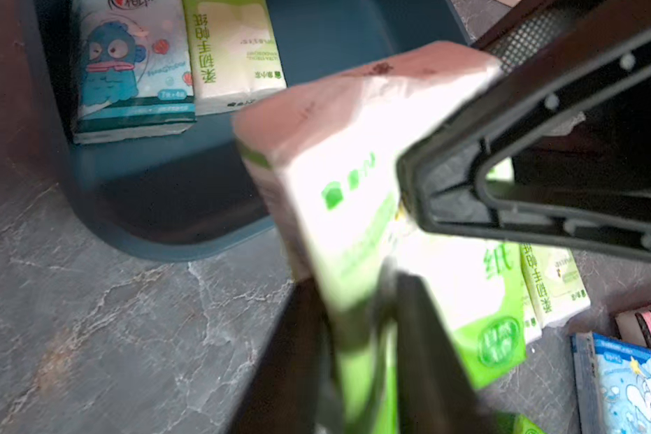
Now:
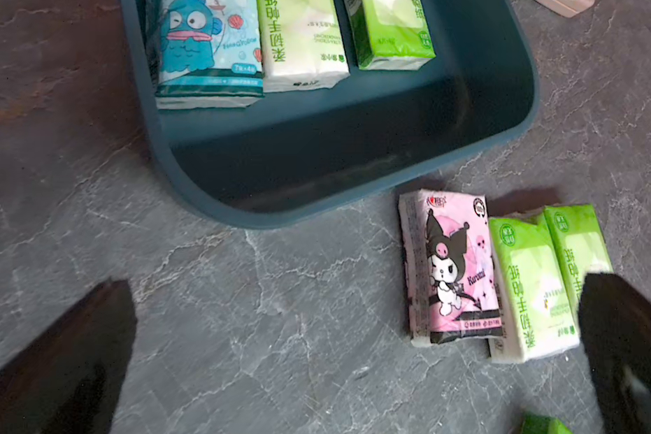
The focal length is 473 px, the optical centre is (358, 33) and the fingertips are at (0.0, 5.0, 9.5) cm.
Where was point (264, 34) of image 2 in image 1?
[194, 56]
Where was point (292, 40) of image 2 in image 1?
[224, 60]
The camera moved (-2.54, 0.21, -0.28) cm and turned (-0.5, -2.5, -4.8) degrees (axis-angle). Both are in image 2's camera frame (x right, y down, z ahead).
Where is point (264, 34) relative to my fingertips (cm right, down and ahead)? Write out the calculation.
Same point in image 1: (194, 56)
Lens distortion: small
With the camera's turn undone = (194, 56) rotated by (0.5, 2.5, 4.8) degrees = (216, 39)
Disparity in x = 216 - 264 = -48 px
Pixels from centre = 216 - 358 = -142 px
Depth = (focal length * move right - pixels from centre * move ahead) / disparity = (473 * (-2.54) - (-142) * (-0.28)) / (-48) = (-1201.42 - 39.76) / (-48) = -1241.18 / (-48) = 25.9 cm
Right of the camera = (x - centre x) * depth / focal length = (264 - 358) * 25.9 / 473 = -5.1 cm
Down from the camera = (y - centre y) * depth / focal length = (34 - 33) * 25.9 / 473 = 0.1 cm
From the fingertips = (right, down, depth) - fingertips = (-5.1, 0.1, 25.9) - (0.0, 5.0, 9.5) = (-5.1, -4.9, 16.4) cm
Between the fingers? no
